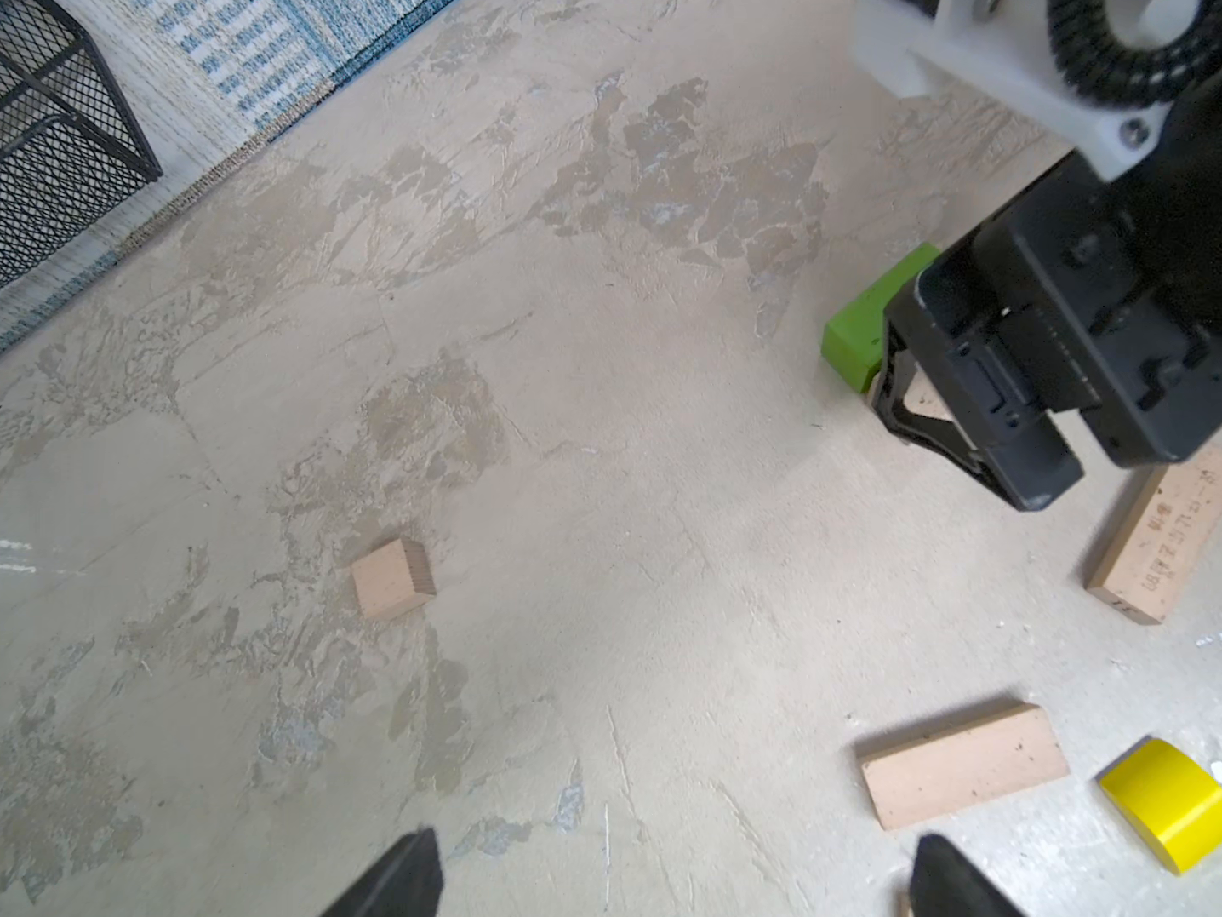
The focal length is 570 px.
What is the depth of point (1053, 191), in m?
0.128
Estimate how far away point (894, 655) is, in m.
0.254
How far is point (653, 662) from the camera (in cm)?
27.3
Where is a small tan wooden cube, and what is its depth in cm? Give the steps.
Pixel: (391, 578)
Endpoints: (381, 546), (403, 614)
Size in the image = √((403 - 381)² + (614 - 546)²) = 71 px
True size ≈ 3.4 cm
Distance = focal length · true size / size in the image = 570 · 3.4 / 71 = 27.3 cm
